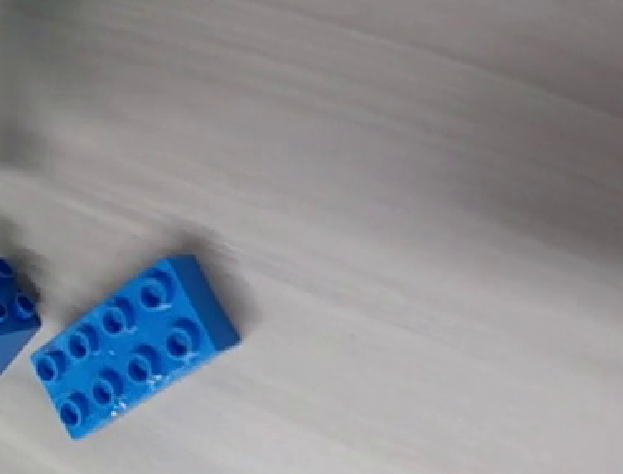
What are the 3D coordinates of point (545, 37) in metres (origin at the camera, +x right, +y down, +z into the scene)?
(0.066, -0.058, 0.187)

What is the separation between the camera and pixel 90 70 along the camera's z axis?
0.753 feet

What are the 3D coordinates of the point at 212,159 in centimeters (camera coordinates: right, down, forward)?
(-3.1, -2.4, 21.6)

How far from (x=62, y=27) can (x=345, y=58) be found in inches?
4.25

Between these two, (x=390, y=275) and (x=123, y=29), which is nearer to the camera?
(x=390, y=275)

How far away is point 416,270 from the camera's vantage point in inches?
7.81

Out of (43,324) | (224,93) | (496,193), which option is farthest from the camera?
(43,324)

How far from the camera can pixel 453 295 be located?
196 millimetres

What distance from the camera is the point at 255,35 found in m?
0.21

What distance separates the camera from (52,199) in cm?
23.4

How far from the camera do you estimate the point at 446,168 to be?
196 mm

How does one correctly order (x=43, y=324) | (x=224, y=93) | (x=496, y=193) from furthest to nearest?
1. (x=43, y=324)
2. (x=224, y=93)
3. (x=496, y=193)

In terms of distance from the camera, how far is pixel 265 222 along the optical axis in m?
0.21

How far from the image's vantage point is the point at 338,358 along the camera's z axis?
0.20 metres

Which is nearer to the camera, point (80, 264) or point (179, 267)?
point (179, 267)

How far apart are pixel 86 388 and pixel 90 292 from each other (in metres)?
0.04

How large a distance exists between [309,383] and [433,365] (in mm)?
38

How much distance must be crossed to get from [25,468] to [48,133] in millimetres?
125

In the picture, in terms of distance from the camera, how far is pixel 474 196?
0.635ft

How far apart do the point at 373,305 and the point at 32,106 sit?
0.14 m

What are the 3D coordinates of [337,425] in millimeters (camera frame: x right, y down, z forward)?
(7, 56, 206)

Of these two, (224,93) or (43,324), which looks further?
(43,324)

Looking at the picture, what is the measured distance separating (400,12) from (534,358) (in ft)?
0.35
